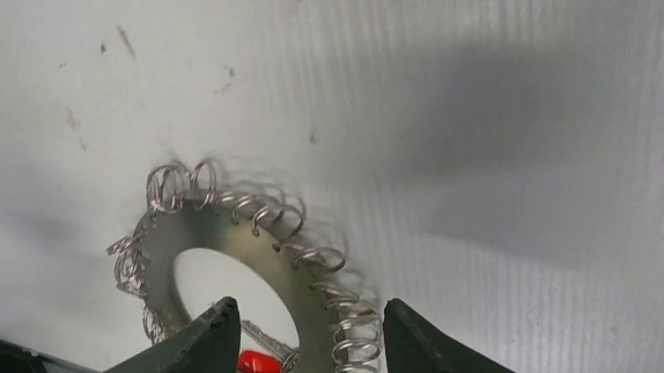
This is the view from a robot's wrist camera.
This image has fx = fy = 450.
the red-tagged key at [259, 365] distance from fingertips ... 12.7 cm.
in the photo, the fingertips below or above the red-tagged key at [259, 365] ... Above.
